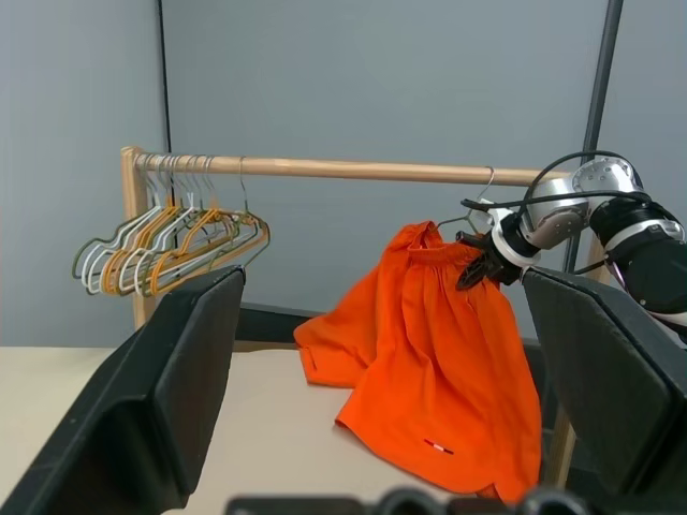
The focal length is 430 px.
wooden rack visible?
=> yep
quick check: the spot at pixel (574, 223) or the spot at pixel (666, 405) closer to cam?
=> the spot at pixel (666, 405)
